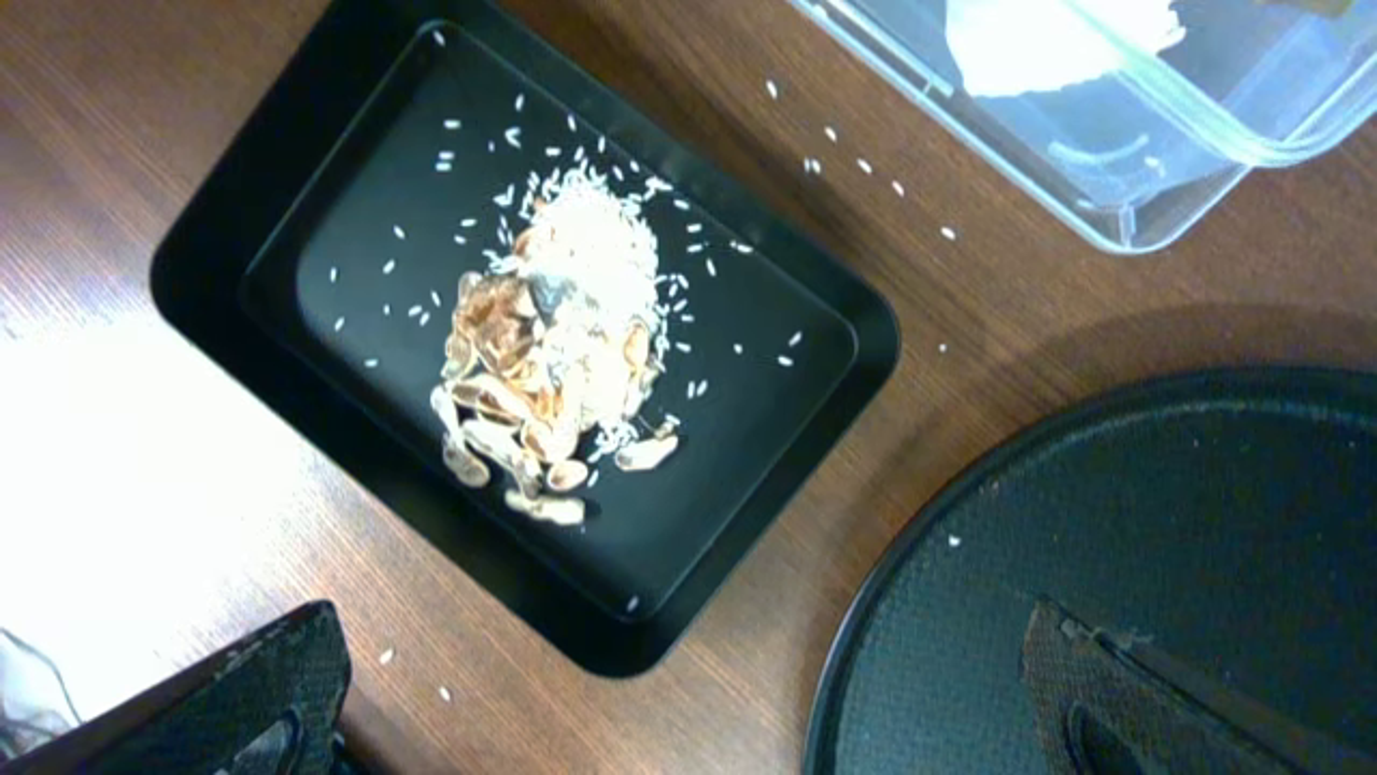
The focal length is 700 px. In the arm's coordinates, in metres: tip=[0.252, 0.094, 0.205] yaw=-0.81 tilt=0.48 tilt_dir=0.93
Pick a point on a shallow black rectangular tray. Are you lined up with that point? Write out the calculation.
Shallow black rectangular tray: at (807, 354)
Going straight down, the gripper lands at: (730, 474)
Error right in the picture ≈ 0.033 m
Error up in the picture ≈ 0.053 m
Picture right, in the arm's axes = (cos(yaw), sin(yaw)) = (cos(-0.81), sin(-0.81)) = (0.689, -0.724)
Picture up, in the arm's axes = (-sin(yaw), cos(yaw)) = (0.724, 0.689)
Move = error right × picture right + error up × picture up = 0.033 × (0.689, -0.724) + 0.053 × (0.724, 0.689) = (0.061, 0.013) m
New position = tip + move = (0.252, 0.094) + (0.061, 0.013) = (0.313, 0.107) m
Length of the move = √(0.061² + 0.013²) = 0.062 m
Lined up (within 0.02 m)? 0.062 ≥ 0.02, so no
